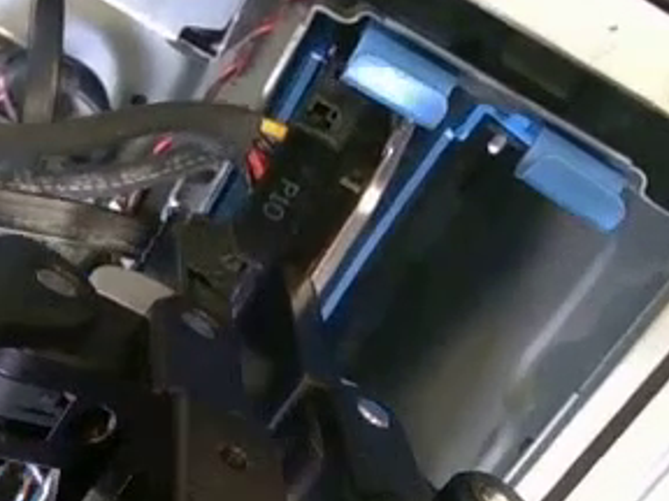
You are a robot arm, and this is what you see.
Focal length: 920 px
Question: Kindly provide the distance between the point at (544, 12) and the point at (196, 300). I need it in metres.
Answer: About 0.060 meters apart.

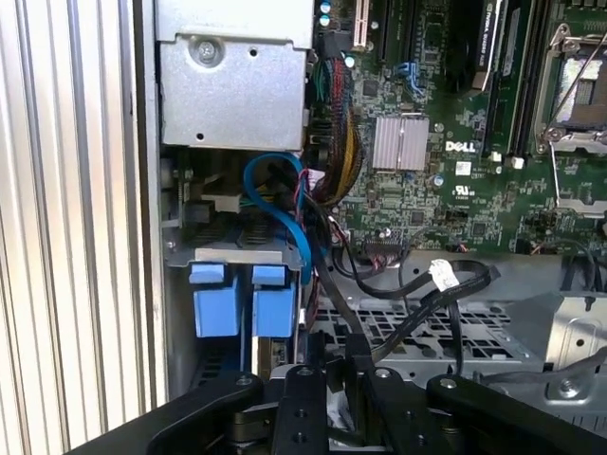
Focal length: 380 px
Question: Kindly provide the distance between the point at (289, 302) and the point at (586, 198). I need it in metres.
Answer: About 0.300 meters apart.

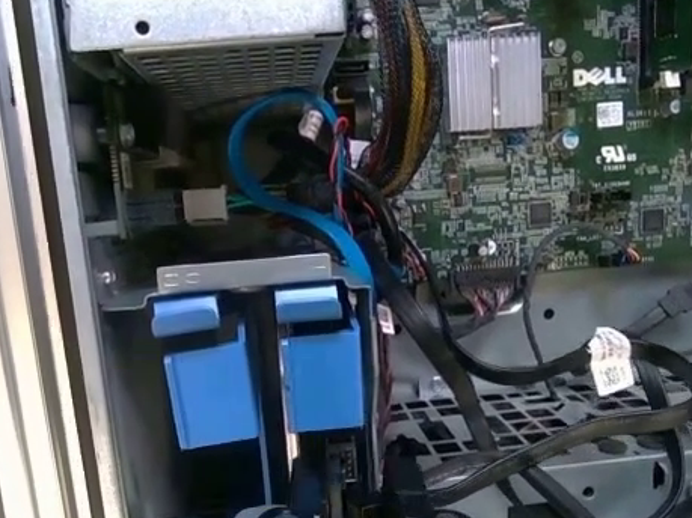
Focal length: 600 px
Question: Kindly provide the distance between the disk at (324, 378) and the point at (410, 158). I need it in metres.
Answer: About 0.098 meters apart.

